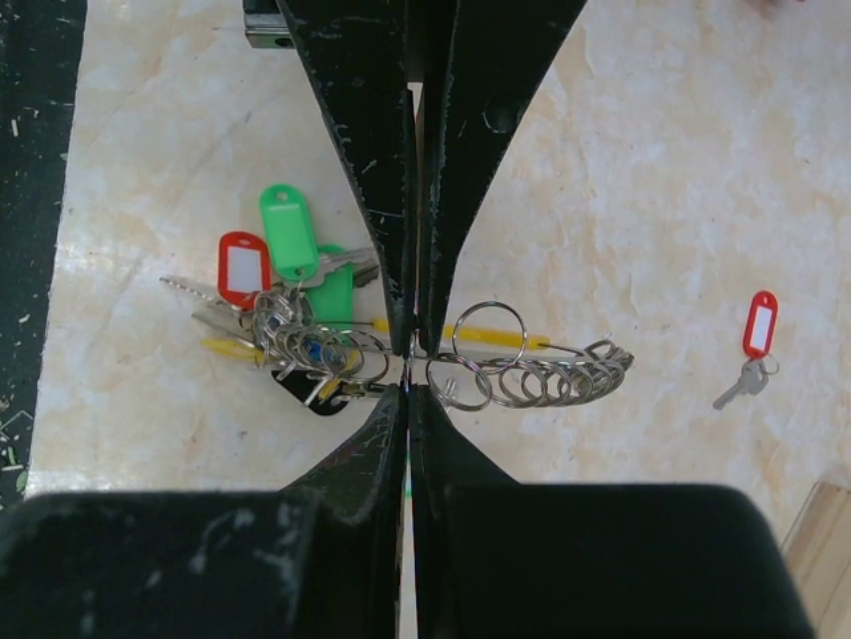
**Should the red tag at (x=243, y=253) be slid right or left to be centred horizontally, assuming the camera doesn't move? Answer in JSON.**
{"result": "right"}

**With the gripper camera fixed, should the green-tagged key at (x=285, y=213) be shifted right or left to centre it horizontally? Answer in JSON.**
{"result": "right"}

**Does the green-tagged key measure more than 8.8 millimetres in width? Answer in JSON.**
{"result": true}

